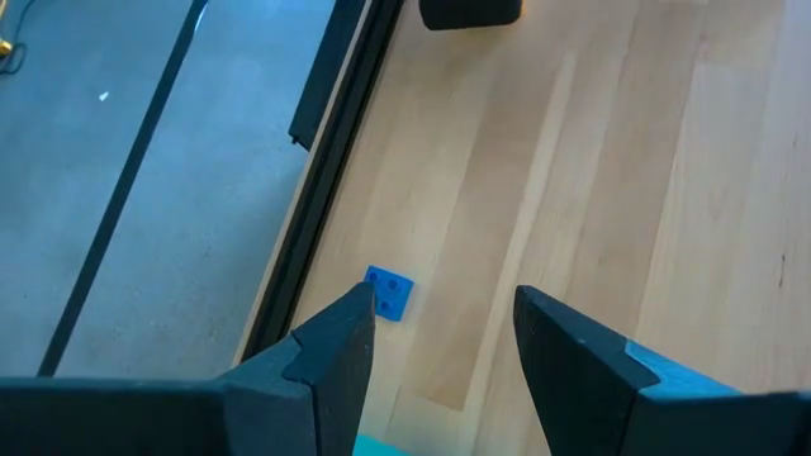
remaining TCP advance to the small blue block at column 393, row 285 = 6.7 in
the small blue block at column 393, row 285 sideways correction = 0.9 in to the left
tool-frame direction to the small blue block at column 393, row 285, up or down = down
